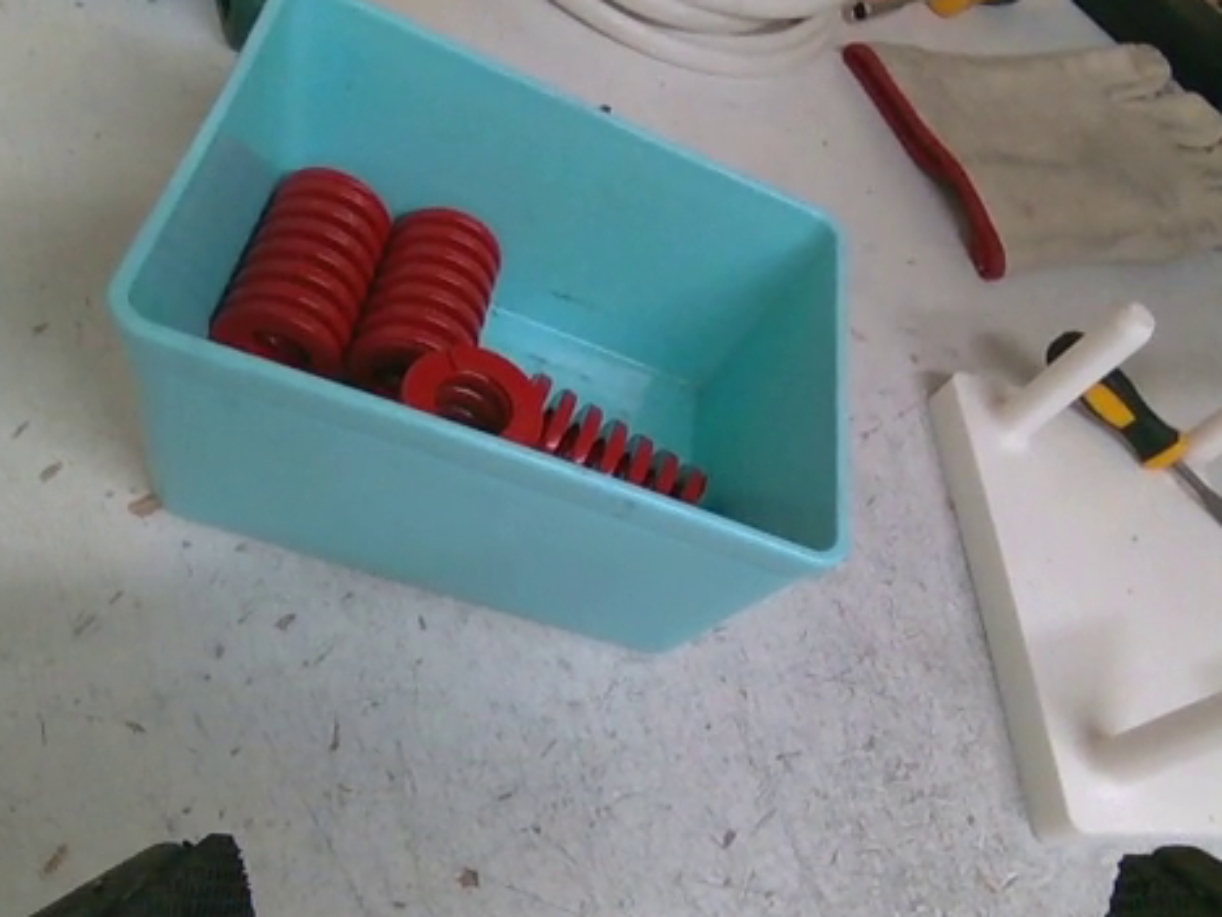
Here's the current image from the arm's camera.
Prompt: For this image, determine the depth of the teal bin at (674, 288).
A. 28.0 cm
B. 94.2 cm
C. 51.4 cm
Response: A

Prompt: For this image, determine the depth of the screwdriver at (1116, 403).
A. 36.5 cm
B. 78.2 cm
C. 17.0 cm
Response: A

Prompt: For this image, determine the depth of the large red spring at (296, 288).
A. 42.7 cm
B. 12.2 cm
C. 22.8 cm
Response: C

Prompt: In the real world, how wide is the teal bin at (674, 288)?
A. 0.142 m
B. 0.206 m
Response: A

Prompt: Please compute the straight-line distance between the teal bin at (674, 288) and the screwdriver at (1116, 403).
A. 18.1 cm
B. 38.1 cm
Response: A

